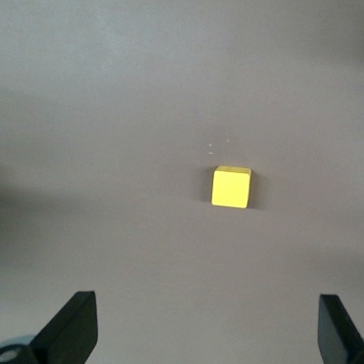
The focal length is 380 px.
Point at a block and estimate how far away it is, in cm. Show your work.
Location: (232, 186)
Endpoints: (229, 206), (233, 166)
Apparent span = √((233 − 229)² + (206 − 166)²) = 40 px
Real span ≈ 5.7 cm
Depth = focal length × real span ÷ apparent span = 380 × 5.7 ÷ 40 = 54.1 cm
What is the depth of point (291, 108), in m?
0.556
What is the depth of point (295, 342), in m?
0.613
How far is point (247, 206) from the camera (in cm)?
58.5
